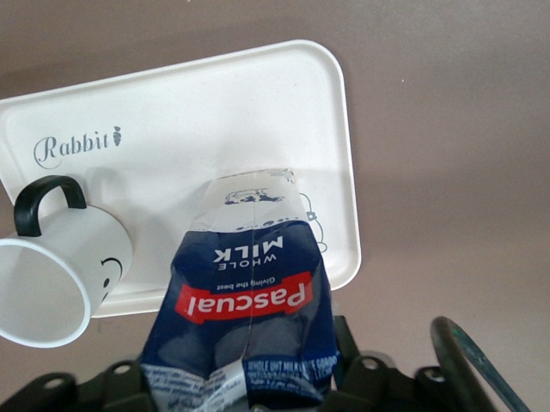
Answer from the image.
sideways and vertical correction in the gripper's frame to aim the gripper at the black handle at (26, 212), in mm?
left 168 millimeters, then up 47 millimeters
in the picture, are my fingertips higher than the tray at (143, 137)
nope
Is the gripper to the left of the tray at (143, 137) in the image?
nope
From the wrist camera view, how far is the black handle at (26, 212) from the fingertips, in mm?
approx. 192 millimeters
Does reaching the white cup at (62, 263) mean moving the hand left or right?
left
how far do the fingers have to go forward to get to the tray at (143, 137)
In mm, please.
approx. 133 millimeters
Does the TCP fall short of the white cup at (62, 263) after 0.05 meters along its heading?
yep
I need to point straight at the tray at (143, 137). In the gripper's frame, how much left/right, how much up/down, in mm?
left 102 millimeters, then up 105 millimeters
